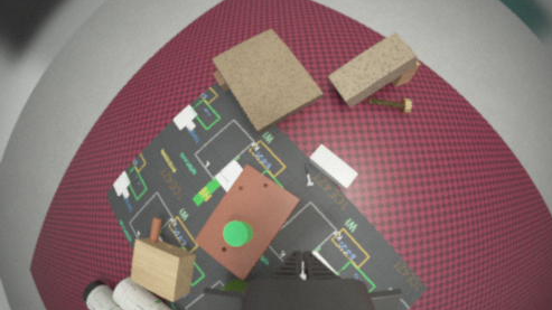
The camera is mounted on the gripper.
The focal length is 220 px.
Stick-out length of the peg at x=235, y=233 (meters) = 0.027
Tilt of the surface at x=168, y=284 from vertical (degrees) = 89
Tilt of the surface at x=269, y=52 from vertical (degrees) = 79
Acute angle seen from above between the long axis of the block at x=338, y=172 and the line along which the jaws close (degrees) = 40
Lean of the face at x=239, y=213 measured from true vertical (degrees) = 90
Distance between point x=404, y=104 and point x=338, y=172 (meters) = 0.151
